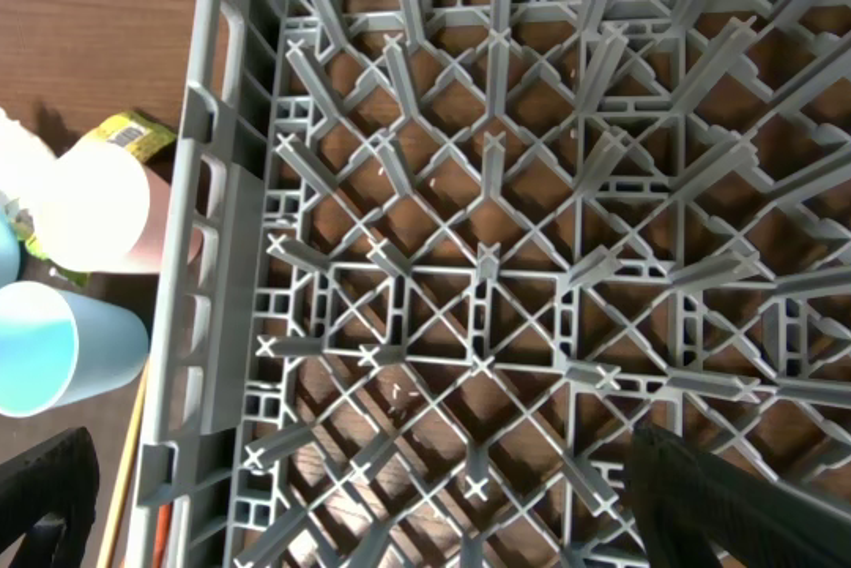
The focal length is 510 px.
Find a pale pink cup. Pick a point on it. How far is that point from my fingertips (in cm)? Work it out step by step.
Where the fingertips would meet: at (364, 469), depth ≈ 9.5 cm
Pale pink cup: at (103, 207), depth ≈ 29.4 cm
Forward = object depth − fingertip depth = 29.4 − 9.5 = 19.9 cm
Right of the fingertips ≈ -15.1 cm
Down from the fingertips ≈ -7.7 cm
Straight-line distance = √(forward² + right² + down²) = √(19.9² + (-15.1)² + (-7.7)²) = 26.1 cm
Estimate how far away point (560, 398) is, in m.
0.298
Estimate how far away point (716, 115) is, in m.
0.301
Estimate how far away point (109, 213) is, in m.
0.292
